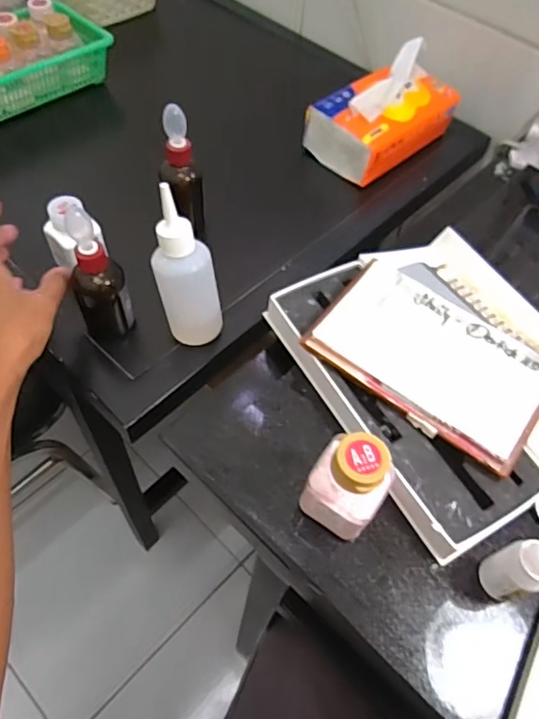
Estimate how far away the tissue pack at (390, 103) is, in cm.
61.8
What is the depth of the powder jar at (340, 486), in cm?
30.0
